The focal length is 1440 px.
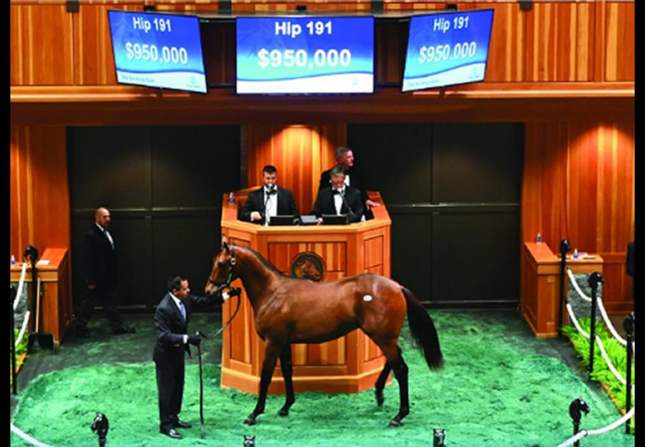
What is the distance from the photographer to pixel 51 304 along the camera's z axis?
16188 millimetres

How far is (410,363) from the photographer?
15.6m

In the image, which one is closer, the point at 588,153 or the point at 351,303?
the point at 351,303

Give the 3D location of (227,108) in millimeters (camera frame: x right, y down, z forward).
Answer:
(-1081, -1301, 16328)

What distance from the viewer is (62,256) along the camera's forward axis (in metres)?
16.7

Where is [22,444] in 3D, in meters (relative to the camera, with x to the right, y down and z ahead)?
(-2.75, 2.02, 13.14)

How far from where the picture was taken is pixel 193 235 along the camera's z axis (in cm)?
1750

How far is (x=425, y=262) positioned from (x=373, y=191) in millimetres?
1235

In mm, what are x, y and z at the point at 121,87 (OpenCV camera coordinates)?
(-2251, -1522, 16125)

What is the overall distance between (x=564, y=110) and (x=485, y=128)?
116 cm

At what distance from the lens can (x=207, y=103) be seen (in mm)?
16234

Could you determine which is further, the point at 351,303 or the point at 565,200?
the point at 565,200

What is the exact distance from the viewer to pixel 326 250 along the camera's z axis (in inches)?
566

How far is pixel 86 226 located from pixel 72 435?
438 cm

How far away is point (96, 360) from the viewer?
15.8 m

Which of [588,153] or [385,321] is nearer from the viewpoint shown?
[385,321]

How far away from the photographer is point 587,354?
15.5 m

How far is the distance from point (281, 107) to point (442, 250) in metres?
2.92

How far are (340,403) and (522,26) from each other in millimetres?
4898

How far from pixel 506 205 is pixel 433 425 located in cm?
464

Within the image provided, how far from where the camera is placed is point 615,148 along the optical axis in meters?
17.3
